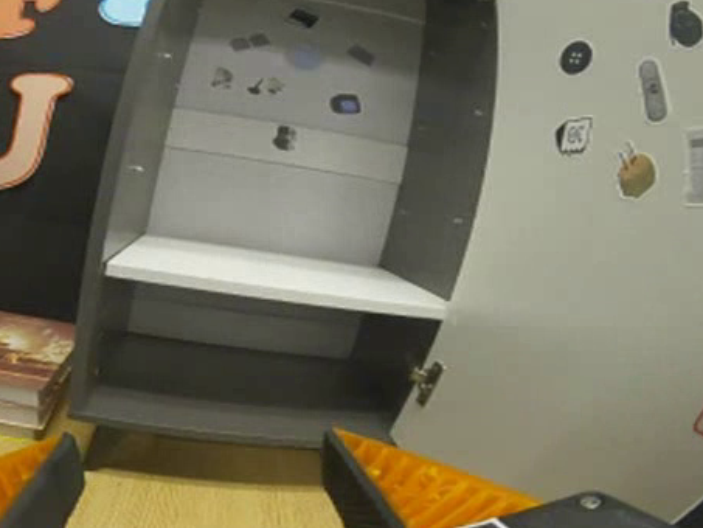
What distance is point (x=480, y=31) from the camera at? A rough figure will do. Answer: 21 in
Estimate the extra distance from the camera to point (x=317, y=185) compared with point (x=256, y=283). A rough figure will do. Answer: 11 in
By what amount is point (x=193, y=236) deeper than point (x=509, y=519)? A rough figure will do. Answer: 25 in
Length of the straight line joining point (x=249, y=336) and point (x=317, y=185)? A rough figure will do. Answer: 12 in
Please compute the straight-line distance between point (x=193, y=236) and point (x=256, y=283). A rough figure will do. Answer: 11 in
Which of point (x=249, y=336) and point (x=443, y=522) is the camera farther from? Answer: point (x=249, y=336)
